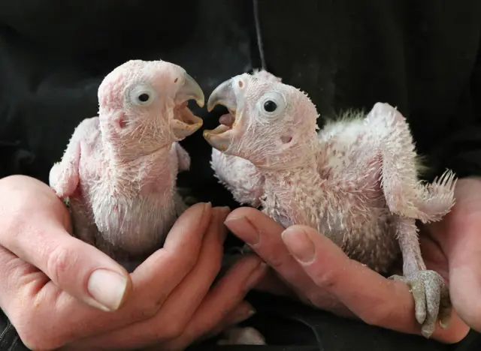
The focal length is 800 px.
Operator: I'd like the distance from the camera to the baby bird at 334,179. [centimetres] Format: JSON
Robot: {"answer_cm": 30.7}
Operator: Tell me the distance from the viewpoint to the surface at 388,146. [centimetres] Format: JSON
Robot: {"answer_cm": 30.4}
Operator: Where along the depth axis is the surface at 22,31, counting from the camera in centimetres? Format: JSON
Robot: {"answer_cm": 36.0}
Operator: What's the range from the camera to the surface at 406,210 in centimetres? Format: JSON
Robot: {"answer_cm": 30.2}
Operator: Estimate the distance between the camera and the surface at 306,38. [centimetres] Format: JSON
Robot: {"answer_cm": 33.2}
Operator: How far off is the surface at 388,146 from the baby bird at 334,179 in centimetres? Format: JSON
Robot: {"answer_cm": 2.4}
